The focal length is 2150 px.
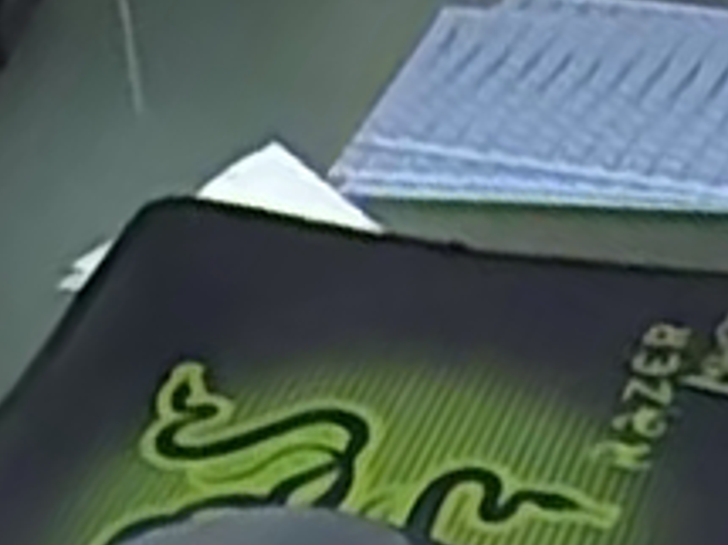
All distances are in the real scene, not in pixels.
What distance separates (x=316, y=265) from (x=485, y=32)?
13.4 centimetres

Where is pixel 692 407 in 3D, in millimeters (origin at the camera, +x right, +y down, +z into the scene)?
(79, 32, 511)

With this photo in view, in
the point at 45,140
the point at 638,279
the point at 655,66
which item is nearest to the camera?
the point at 638,279

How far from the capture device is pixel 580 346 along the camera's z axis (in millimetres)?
568

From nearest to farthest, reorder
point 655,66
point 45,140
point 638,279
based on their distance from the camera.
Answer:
point 638,279, point 655,66, point 45,140

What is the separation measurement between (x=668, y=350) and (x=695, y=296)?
29 millimetres

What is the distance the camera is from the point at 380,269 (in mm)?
587

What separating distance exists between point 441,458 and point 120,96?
1.579 ft

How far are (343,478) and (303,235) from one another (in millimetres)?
107

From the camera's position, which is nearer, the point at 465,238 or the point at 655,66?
the point at 465,238

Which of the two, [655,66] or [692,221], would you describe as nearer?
[692,221]

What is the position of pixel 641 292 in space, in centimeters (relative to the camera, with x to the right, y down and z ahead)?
(7.2, 0.5, 55.9)

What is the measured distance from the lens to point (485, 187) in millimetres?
609

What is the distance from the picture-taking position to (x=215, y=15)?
2.983 ft

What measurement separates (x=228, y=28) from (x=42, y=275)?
0.530 feet

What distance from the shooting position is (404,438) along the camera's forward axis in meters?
0.504

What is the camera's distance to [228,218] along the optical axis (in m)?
0.600

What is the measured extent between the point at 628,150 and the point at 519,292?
6.4 cm

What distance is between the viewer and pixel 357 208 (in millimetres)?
603

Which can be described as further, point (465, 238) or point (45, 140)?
point (45, 140)

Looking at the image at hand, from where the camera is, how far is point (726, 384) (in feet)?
1.701

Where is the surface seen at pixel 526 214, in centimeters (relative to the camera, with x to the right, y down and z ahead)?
(4.5, -1.6, 59.4)

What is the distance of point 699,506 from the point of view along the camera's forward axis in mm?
480
